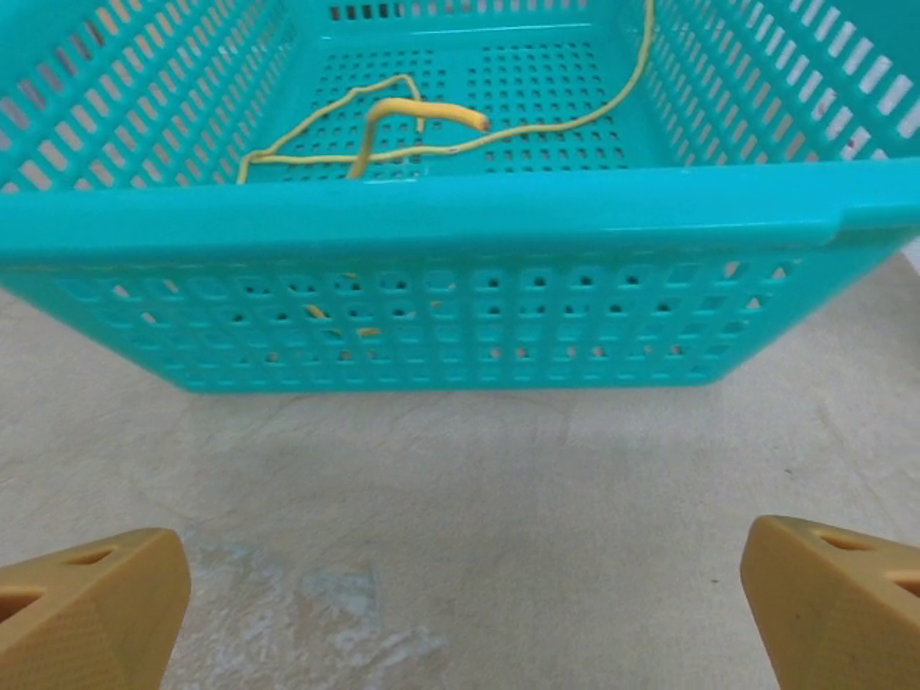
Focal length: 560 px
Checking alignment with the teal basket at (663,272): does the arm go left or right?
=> Right.
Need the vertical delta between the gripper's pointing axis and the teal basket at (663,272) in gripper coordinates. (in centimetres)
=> Up: 3.4 centimetres.
